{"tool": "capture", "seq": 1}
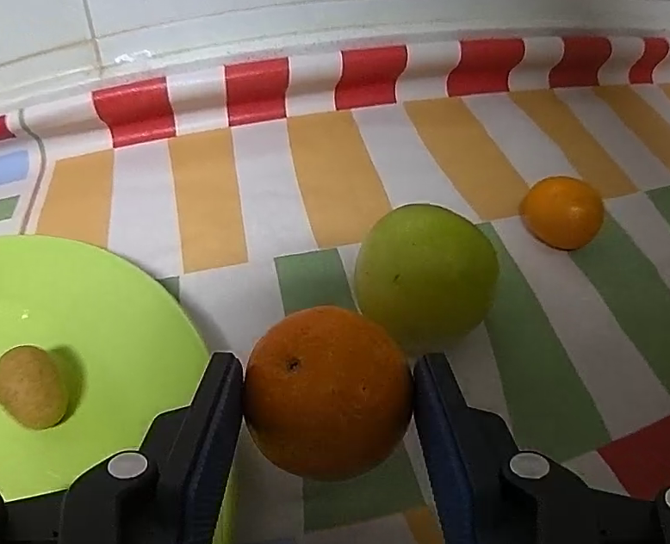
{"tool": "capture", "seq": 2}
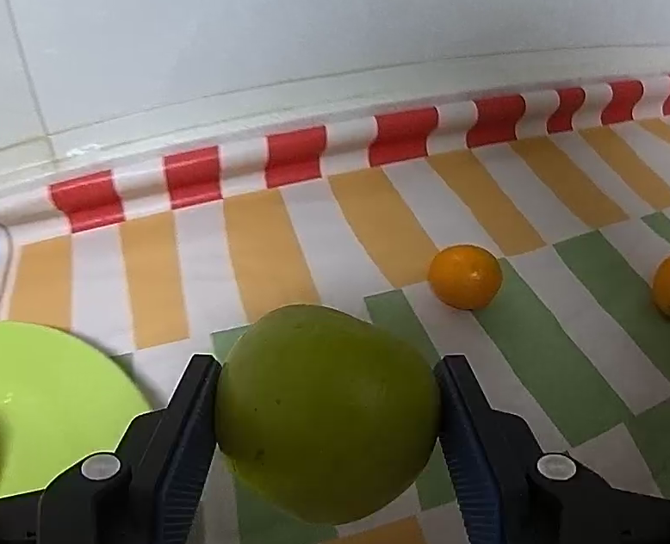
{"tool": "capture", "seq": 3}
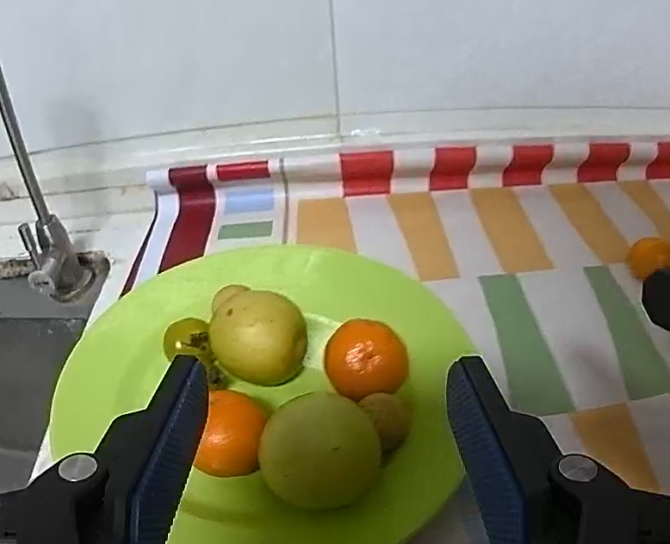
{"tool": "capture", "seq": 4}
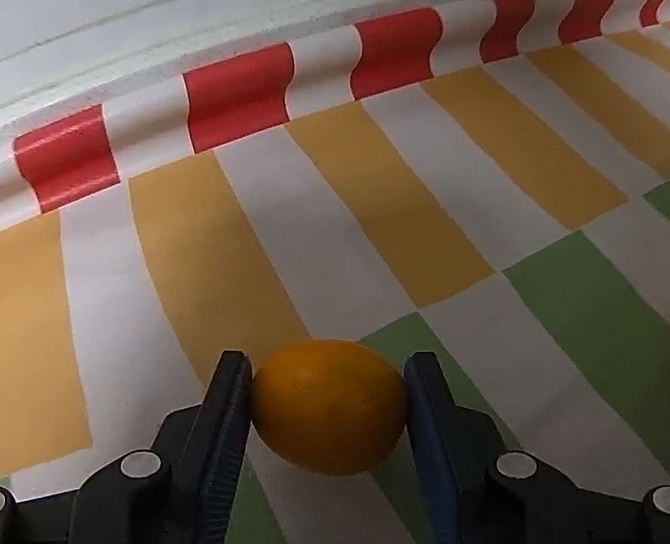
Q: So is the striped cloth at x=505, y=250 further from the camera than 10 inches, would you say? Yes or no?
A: No
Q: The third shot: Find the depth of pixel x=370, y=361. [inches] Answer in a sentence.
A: I'd estimate 9.7 inches.
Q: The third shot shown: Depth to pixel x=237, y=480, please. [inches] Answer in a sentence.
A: The depth is 9.0 inches.
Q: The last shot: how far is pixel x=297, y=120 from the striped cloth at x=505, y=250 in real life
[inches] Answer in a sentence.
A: I'd say 4.2 inches.
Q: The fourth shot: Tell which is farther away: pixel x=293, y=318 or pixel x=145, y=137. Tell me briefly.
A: pixel x=145, y=137
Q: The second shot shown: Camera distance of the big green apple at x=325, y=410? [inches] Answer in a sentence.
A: The camera is 3.7 inches from the big green apple at x=325, y=410.
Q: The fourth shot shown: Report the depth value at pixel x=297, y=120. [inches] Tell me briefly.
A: Maybe 8.8 inches.
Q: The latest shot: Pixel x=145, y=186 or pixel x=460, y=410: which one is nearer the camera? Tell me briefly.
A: Closer: pixel x=460, y=410
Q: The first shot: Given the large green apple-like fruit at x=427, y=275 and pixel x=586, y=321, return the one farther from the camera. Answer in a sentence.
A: My answer is pixel x=586, y=321.
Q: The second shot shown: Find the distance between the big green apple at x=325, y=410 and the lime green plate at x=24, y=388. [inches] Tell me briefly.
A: About 7.5 inches.
